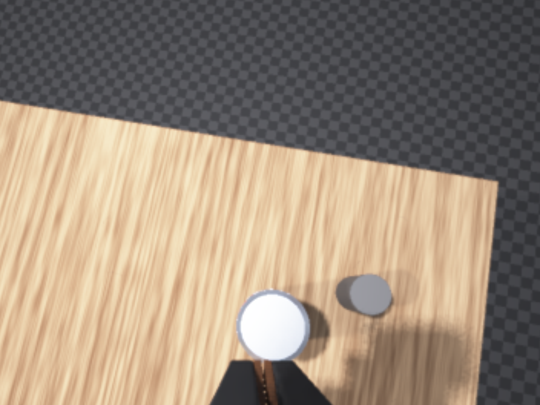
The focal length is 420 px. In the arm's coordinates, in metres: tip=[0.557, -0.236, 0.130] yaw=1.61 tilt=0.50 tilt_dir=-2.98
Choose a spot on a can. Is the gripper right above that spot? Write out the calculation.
Can: pixel (272, 325)
Spot straight below the gripper: (257, 318)
Gap right in the image ~ 0.011 m
Gap up in the image ~ -0.005 m
Image right, in the arm's axes = (cos(yaw), sin(yaw)) = (cos(1.61), sin(1.61)) = (-0.039, 0.999)
Image up, in the arm's axes = (-sin(yaw), cos(yaw)) = (-0.999, -0.039)
Move = gap right * image right + gap up * image up = 0.011 * (-0.039, 0.999) + (-0.005) * (-0.999, -0.039) = (0.005, 0.011) m
Target = tip + move = (0.557, -0.236) + (0.005, 0.011) = (0.562, -0.225) m
Length of the move = sqrt(0.005**2 + 0.011**2) = 0.012 m
Lined up (within 0.02 m)? 0.012 < 0.02, so yes
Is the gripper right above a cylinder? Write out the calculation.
Cylinder: pixel (364, 293)
Spot straight below the gripper: (257, 318)
Gap right in the image ~ 0.092 m
Gap up in the image ~ 0.018 m
Image right, in the arm's axes = (cos(yaw), sin(yaw)) = (cos(1.61), sin(1.61)) = (-0.039, 0.999)
Image up, in the arm's axes = (-sin(yaw), cos(yaw)) = (-0.999, -0.039)
Move = gap right * image right + gap up * image up = 0.092 * (-0.039, 0.999) + 0.018 * (-0.999, -0.039) = (-0.022, 0.091) m
Target = tip + move = (0.557, -0.236) + (-0.022, 0.091) = (0.535, -0.145) m
Length of the move = sqrt((-0.022)**2 + 0.091**2) = 0.094 m
Lined up (within 0.02 m)? 0.094 >= 0.02, so no
